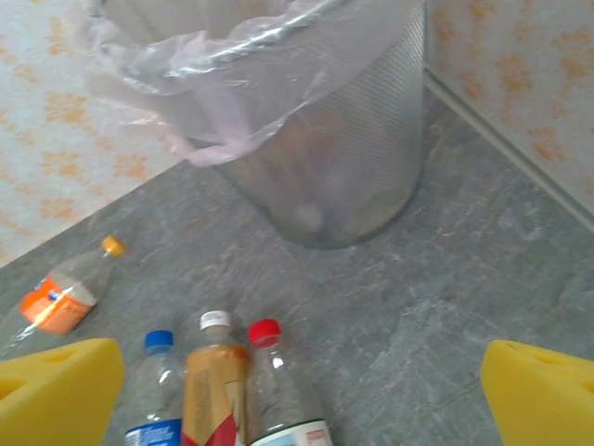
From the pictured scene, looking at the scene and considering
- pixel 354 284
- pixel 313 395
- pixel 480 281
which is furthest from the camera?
pixel 354 284

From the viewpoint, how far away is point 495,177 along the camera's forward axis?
15.78 inches

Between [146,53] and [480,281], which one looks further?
[480,281]

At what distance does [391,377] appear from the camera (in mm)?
335

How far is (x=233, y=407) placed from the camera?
1.028ft

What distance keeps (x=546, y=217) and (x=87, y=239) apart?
0.630m

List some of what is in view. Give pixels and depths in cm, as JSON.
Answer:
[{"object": "bin", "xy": [306, 139], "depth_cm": 26.1}]

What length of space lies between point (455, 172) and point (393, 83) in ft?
0.672

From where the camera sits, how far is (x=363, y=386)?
1.115 feet

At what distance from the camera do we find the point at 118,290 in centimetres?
50.2

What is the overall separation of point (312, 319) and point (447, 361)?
5.43 inches

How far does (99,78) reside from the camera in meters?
0.226

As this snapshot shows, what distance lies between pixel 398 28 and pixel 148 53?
0.140m

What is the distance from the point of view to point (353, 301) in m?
0.384

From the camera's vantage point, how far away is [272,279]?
1.412 ft

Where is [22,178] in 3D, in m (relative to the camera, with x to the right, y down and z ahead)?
(-0.410, -0.060, 0.529)

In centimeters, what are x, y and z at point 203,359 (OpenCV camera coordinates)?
(-9.1, 13.0, 33.7)

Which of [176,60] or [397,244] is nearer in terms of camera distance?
[176,60]
